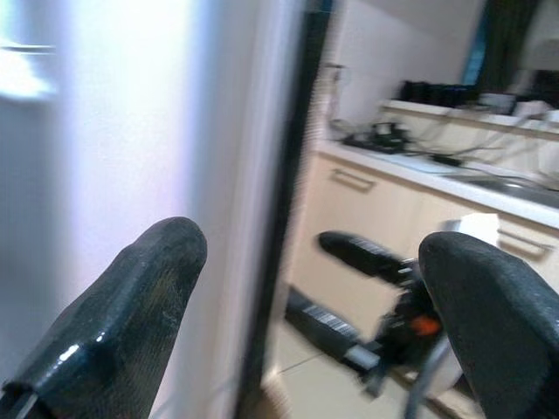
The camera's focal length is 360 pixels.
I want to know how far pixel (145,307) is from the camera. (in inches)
That's 2.6 in.
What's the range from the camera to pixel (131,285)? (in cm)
6.4 cm or so.
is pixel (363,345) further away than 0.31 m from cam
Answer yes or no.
no
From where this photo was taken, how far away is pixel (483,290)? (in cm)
I'd estimate 7.5 cm.
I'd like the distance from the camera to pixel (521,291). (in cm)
Around 6.6 cm.
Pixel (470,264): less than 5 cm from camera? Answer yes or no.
no
